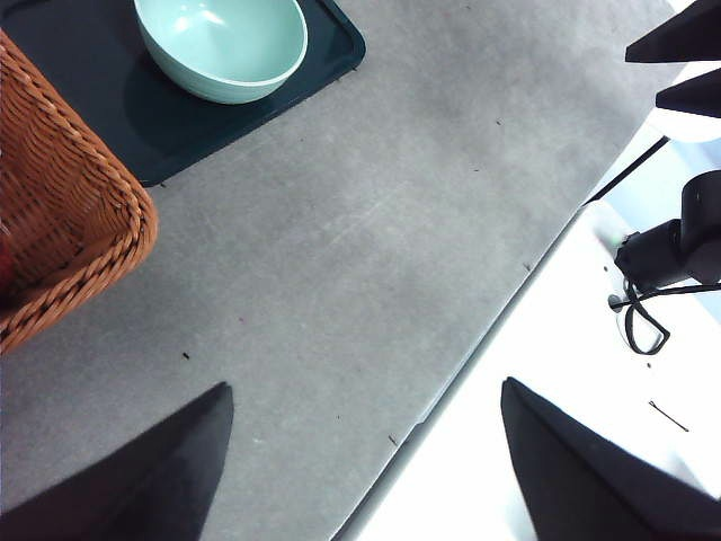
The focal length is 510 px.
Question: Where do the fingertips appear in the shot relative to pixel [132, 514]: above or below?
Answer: Above

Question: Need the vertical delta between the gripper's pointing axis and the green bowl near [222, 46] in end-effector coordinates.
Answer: Up 96mm

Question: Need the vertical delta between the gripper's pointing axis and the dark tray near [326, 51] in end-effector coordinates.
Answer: Up 95mm

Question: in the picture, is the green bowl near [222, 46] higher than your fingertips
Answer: Yes

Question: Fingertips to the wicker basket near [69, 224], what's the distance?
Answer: 276mm

